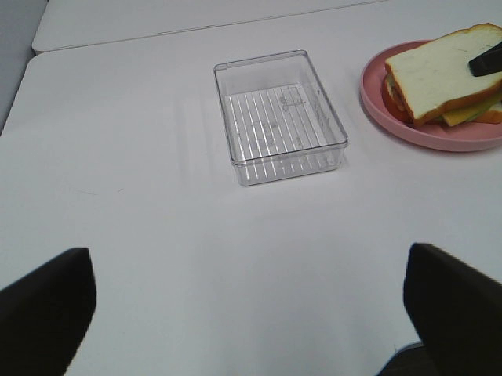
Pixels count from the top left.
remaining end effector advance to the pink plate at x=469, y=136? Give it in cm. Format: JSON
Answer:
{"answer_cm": 35.3}
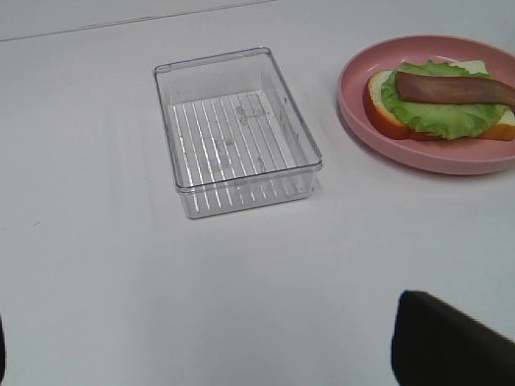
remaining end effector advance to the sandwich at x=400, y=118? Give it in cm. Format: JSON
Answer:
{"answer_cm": 38.0}
